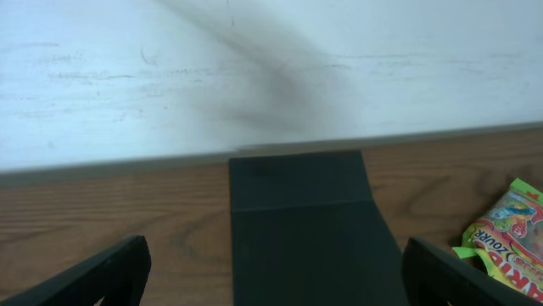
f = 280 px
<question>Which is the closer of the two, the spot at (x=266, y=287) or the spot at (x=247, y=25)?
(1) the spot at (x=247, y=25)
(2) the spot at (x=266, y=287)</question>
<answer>(1)</answer>
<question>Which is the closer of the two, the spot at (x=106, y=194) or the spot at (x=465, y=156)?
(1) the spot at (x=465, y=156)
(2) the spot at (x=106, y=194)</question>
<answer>(2)</answer>
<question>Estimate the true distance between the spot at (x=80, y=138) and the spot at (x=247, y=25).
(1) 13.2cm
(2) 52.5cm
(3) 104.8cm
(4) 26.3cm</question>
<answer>(4)</answer>
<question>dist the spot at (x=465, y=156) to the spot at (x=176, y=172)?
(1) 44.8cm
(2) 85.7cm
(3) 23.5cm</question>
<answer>(1)</answer>
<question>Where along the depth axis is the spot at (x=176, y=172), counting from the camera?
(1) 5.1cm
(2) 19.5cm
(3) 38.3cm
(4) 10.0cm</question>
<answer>(3)</answer>
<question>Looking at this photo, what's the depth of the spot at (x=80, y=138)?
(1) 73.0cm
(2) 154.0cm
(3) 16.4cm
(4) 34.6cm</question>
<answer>(4)</answer>
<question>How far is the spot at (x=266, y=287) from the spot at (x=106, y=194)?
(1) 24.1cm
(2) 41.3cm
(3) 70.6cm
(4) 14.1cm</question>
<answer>(1)</answer>
